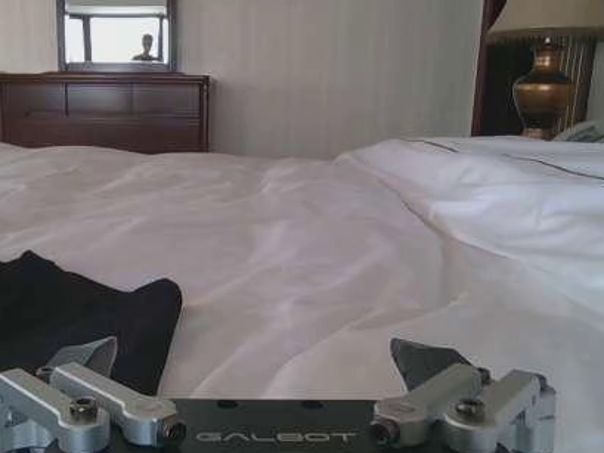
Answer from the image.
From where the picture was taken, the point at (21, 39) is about 3.234 metres away.
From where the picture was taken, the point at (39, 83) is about 2.865 metres away.
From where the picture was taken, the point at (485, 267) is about 0.633 metres away.
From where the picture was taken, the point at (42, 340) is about 0.373 metres away.
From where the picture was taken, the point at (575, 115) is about 2.429 metres away.
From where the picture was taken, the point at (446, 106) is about 3.556 metres away.
